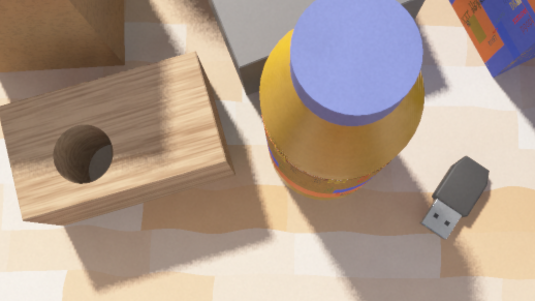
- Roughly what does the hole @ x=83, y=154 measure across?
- about 2 cm
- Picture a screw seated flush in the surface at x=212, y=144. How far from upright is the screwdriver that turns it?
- about 0°
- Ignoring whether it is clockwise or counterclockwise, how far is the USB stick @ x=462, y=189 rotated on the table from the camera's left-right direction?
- about 55°
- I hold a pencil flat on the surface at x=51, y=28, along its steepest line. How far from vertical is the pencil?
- about 0°
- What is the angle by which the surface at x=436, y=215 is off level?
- about 0°
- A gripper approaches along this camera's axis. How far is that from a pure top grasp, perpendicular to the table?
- about 9°
